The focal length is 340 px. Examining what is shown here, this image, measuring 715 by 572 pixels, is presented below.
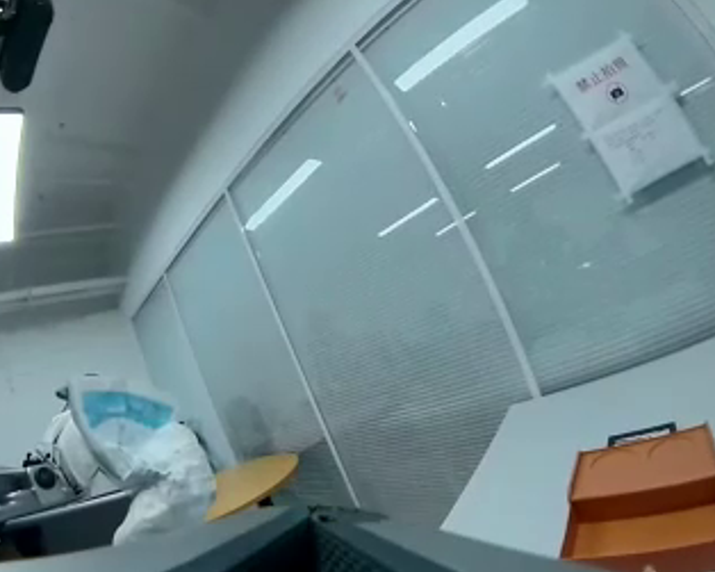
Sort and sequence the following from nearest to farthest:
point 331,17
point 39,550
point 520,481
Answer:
point 39,550 → point 520,481 → point 331,17

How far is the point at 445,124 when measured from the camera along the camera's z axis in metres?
1.274

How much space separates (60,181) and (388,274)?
317.3 cm

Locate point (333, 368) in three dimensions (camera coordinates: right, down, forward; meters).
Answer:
(-0.116, 0.411, 1.692)

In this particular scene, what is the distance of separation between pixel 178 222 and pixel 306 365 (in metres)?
1.495

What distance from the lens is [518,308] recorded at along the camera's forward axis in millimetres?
1193

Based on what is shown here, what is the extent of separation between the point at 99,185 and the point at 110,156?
398 millimetres

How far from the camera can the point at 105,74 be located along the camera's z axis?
77.34 inches

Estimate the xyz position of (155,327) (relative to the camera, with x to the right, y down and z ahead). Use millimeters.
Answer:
(-1856, 344, 2834)

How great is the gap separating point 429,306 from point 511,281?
1.088 feet

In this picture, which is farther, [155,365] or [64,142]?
[155,365]

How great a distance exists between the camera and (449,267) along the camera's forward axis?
4.340 ft

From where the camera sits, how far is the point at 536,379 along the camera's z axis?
3.824 ft

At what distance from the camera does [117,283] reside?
305.3cm

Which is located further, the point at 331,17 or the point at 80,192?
the point at 80,192

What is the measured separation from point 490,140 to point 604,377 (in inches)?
35.39

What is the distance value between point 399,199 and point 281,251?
2.376 ft

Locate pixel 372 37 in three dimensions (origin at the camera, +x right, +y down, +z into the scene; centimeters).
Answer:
(8.9, -109.1, 138.5)

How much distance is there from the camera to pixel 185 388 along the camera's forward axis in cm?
262.5

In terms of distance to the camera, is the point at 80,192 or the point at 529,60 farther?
the point at 80,192

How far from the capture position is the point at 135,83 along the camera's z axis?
2.168 m

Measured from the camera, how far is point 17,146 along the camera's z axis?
1293 mm

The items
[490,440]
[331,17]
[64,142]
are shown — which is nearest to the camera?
[490,440]
